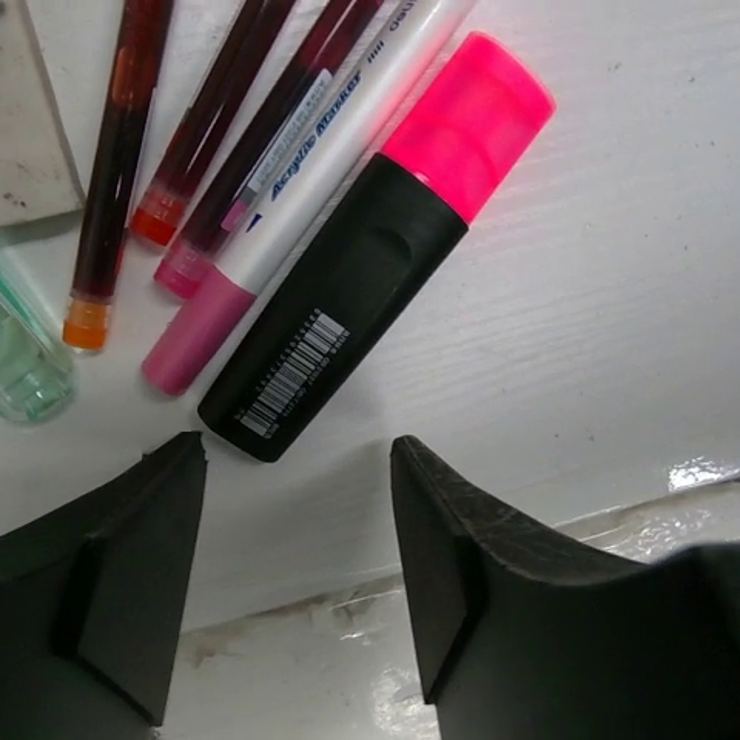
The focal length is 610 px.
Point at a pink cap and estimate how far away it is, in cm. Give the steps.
Pixel: (484, 108)
Endpoints: (427, 184), (520, 63)
Span in pixels = sqrt((520 - 427)**2 + (184 - 63)**2) = 153 px
Actual span ~ 3.2 cm
Distance = focal length * actual span / span in pixels = 610 * 3.2 / 153 = 12.8 cm
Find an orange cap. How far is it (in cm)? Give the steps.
Pixel: (87, 324)
Endpoints: (82, 349), (90, 302)
Span in pixels = sqrt((90 - 82)**2 + (349 - 302)**2) = 48 px
Actual span ~ 1.1 cm
Distance = focal length * actual span / span in pixels = 610 * 1.1 / 48 = 14.0 cm
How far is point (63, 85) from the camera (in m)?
0.129
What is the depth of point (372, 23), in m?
0.135
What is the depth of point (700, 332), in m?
0.167
